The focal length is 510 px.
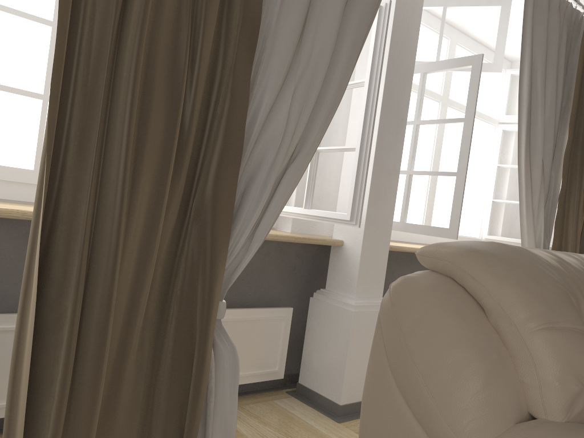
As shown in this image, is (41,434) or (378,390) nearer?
(41,434)

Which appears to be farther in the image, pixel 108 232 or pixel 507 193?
pixel 507 193

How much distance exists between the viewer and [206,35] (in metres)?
1.29

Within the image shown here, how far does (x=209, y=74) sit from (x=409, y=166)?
5.25ft

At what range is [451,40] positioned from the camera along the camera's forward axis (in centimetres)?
344

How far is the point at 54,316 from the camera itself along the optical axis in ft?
3.70

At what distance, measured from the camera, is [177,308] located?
1358 mm

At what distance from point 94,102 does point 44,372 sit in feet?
2.01

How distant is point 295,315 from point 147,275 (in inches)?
57.9

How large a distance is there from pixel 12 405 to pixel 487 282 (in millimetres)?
1122

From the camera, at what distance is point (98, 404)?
3.77 ft

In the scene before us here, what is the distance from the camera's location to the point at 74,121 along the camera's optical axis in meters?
1.14

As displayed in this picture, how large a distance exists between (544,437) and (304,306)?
5.64ft

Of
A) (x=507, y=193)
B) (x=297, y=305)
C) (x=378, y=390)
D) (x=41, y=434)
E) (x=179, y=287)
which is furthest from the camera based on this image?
(x=507, y=193)

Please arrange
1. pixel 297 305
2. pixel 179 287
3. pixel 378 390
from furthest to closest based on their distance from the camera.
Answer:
pixel 297 305
pixel 179 287
pixel 378 390

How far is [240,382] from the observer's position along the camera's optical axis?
2.31 meters

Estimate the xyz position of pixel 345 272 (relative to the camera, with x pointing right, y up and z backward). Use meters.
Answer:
(0.26, -0.26, -2.43)

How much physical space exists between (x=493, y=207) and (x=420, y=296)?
9.84 ft

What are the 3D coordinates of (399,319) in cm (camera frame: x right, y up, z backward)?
(27, -25, -126)

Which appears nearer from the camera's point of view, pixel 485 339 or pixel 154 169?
pixel 485 339

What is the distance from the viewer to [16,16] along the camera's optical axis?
5.88 ft

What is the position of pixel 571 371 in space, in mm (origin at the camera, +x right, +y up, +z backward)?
(601, -328, -1087)

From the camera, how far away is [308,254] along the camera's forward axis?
265 cm
